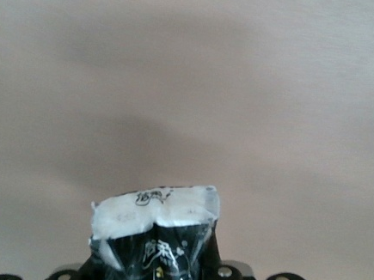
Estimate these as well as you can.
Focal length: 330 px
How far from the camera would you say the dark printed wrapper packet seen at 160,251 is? 12.2 cm, roughly.
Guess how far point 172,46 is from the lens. The camera is 21.7 cm from point 172,46.
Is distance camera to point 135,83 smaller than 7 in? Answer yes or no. no
